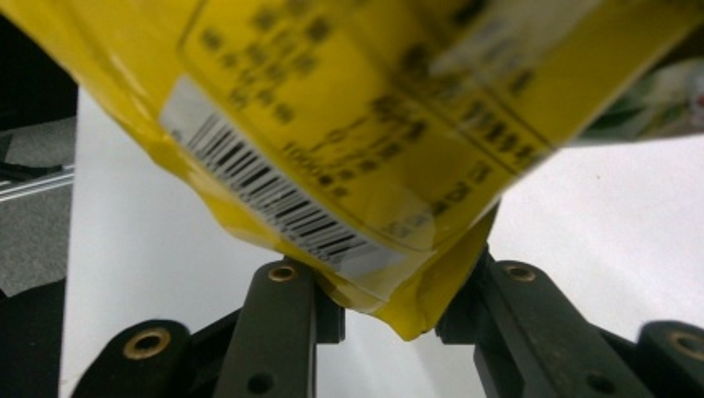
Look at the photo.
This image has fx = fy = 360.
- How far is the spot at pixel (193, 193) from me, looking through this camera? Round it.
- 8 inches
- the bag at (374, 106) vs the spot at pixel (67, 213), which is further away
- the spot at pixel (67, 213)
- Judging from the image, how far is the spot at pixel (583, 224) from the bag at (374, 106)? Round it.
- 7 inches
